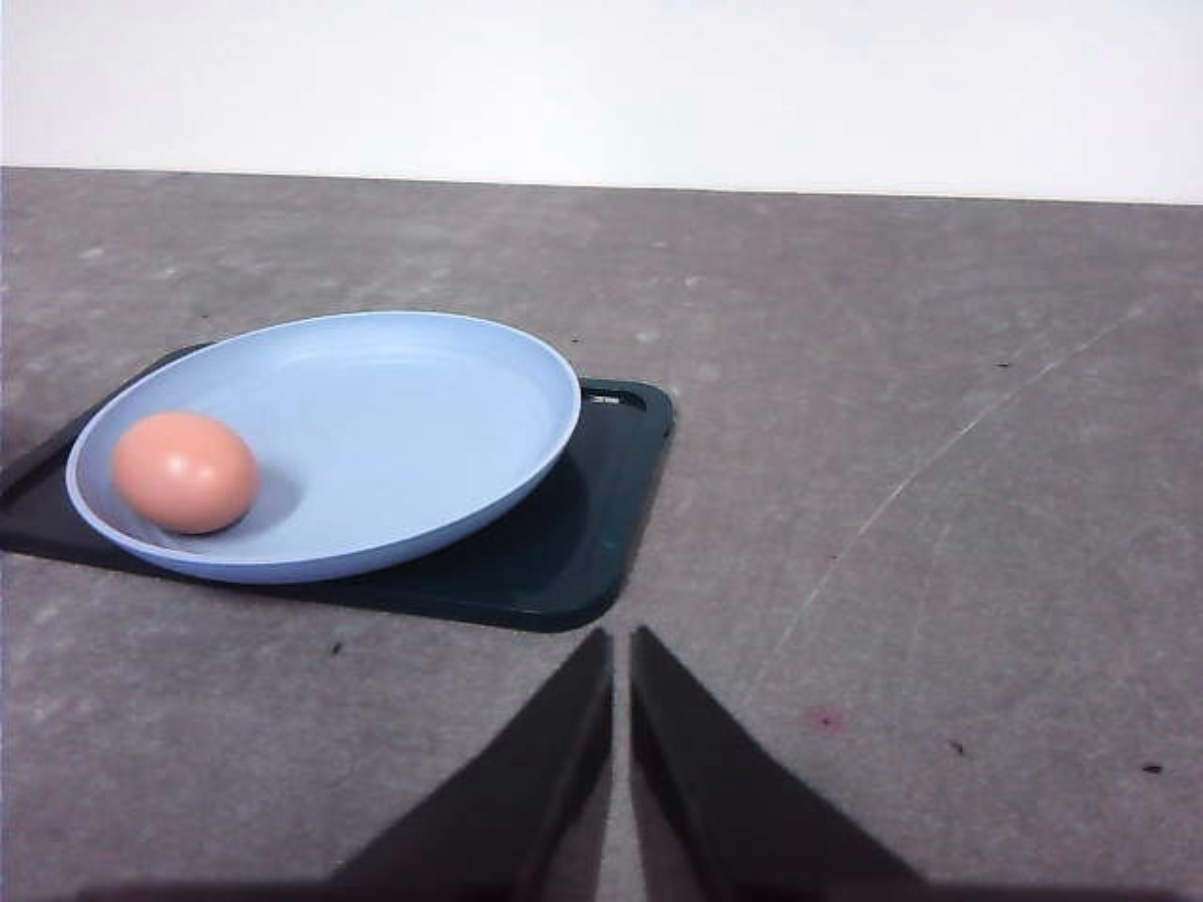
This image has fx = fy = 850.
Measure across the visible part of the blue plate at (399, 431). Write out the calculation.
Real span ≈ 18.9 cm
Edge pixels: (73, 498), (580, 397)
Apparent span = √((580 - 73)² + (498 - 397)²) = 517 px
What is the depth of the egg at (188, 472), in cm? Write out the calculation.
Real span ≈ 5.2 cm
Edge pixels: (119, 438), (250, 503)
Apparent span = √((250 - 119)² + (503 - 438)²) = 146 px
Depth = focal length · real span / apparent span = 850 · 5.2 / 146 = 30.3 cm
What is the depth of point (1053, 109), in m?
0.632
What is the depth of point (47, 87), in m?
0.753
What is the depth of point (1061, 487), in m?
0.352
